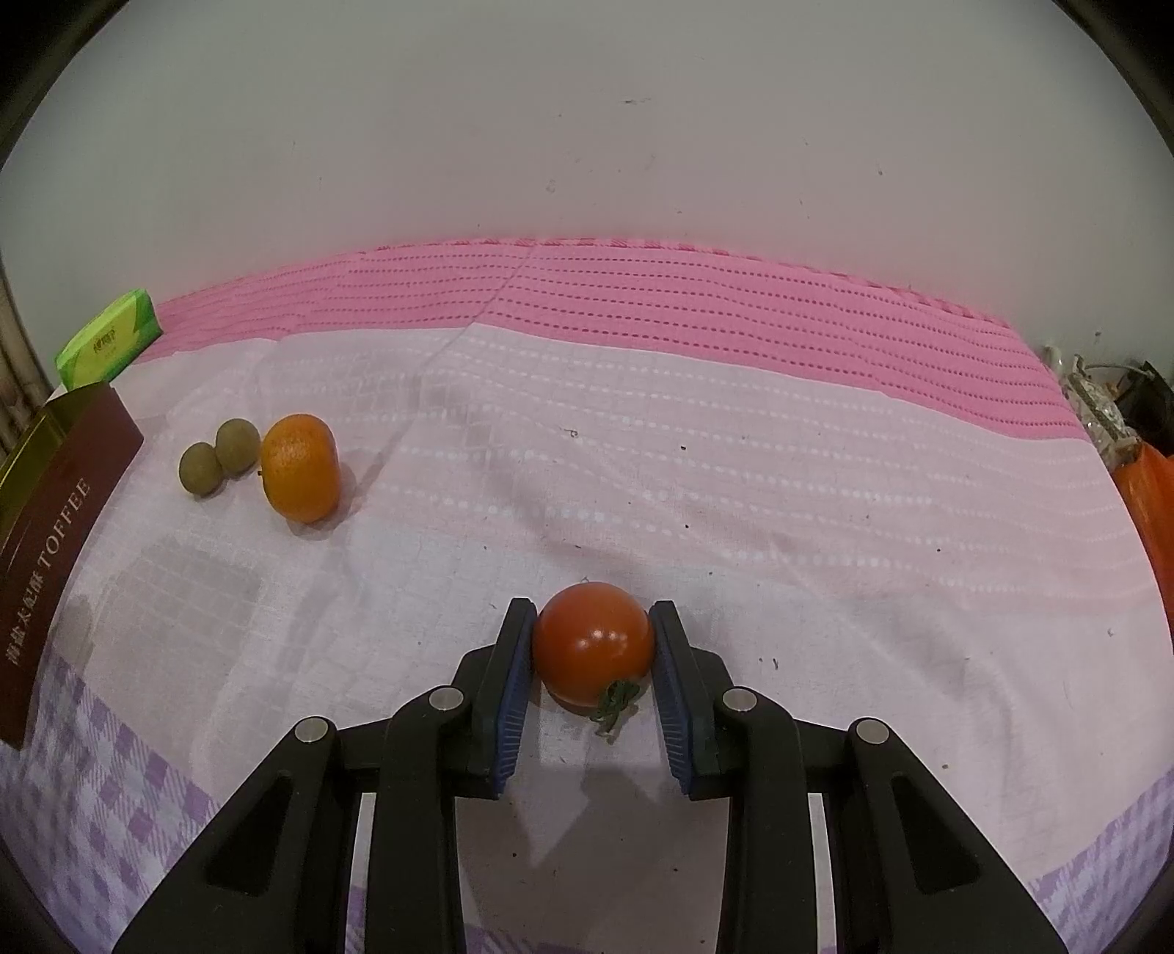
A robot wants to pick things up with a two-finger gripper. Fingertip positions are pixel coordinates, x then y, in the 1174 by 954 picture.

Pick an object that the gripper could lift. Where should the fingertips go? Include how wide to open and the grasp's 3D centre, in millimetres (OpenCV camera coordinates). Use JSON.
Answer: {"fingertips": [[258, 531], [371, 448]], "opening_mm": 56, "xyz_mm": [-103, -2, 148]}

